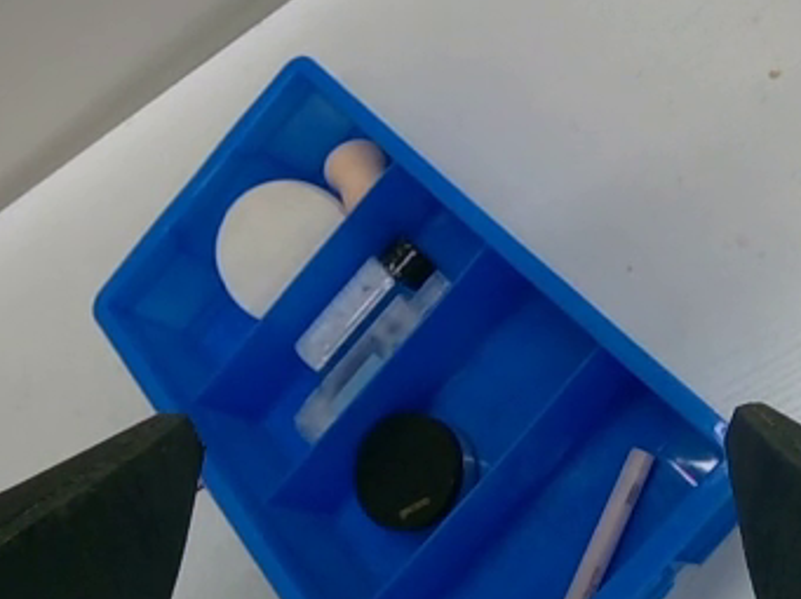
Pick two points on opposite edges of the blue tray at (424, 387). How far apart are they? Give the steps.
Actual size ≈ 19.4 cm
Endpoints: (260, 565), (541, 263)
Apparent size = √((541 − 260)² + (565 − 263)²) = 413 px
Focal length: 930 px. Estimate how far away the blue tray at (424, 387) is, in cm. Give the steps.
Depth = focal length × actual size ÷ apparent size = 930 × 19.4 ÷ 413 = 43.7 cm
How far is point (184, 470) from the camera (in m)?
0.144
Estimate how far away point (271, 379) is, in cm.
54.1
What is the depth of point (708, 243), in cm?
47.5
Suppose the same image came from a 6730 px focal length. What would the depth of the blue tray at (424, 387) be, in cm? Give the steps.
Depth = focal length × actual size ÷ apparent size = 6730 × 19.4 ÷ 413 = 316.1 cm
